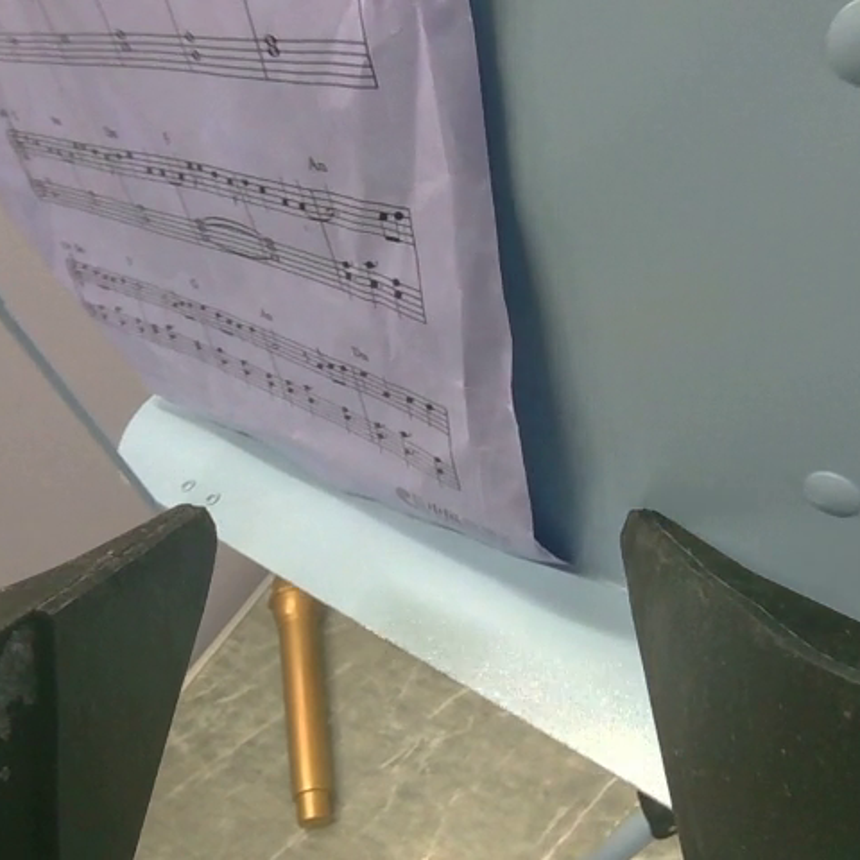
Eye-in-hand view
What's the along-axis gap between the gripper tips and the thin white sheet-music page (cm)? No need to be exact. Say it as you would aloud.
Six centimetres.
What lateral offset do the fingertips have to make up to be aligned with the thin white sheet-music page (cm)? No need to be exact. Say it as you would aloud.
Four centimetres to the left.
